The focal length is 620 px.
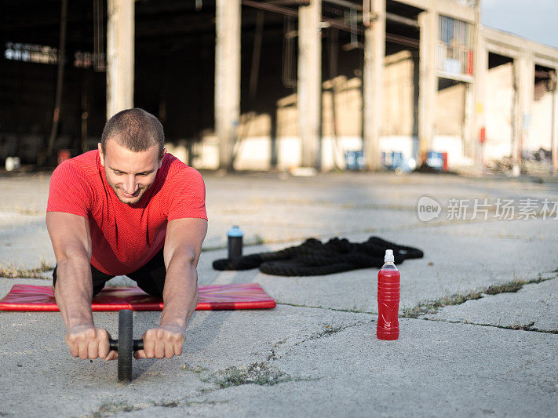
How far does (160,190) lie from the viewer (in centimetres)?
279

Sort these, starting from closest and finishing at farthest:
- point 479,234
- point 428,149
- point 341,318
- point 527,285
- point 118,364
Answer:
1. point 118,364
2. point 341,318
3. point 527,285
4. point 479,234
5. point 428,149

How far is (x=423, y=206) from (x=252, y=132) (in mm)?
28257

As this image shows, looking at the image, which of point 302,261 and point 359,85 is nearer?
point 302,261

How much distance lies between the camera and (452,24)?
3178cm

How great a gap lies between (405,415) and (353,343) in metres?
0.82

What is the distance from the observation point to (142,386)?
7.48ft

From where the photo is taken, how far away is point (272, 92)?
1446 inches

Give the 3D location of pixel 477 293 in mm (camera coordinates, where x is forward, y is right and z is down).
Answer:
(3809, 1228, 524)

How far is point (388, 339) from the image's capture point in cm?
288

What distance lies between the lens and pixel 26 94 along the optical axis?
3660 centimetres

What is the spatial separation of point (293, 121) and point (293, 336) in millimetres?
33422

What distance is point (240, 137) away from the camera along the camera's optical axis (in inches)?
1477

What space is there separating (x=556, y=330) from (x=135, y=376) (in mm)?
2032

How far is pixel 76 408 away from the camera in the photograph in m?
2.06

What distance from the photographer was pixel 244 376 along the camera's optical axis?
7.86 ft

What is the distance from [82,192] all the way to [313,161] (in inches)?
884

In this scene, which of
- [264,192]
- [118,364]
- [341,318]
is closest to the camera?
[118,364]

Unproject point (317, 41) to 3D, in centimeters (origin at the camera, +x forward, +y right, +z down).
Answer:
(2463, 154, -669)

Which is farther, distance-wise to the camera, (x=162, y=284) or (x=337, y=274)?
(x=337, y=274)

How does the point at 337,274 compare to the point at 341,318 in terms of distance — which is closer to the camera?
the point at 341,318

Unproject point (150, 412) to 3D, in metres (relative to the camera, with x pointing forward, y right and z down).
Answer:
(2.02, -0.42, 0.67)

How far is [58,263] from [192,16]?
31517mm
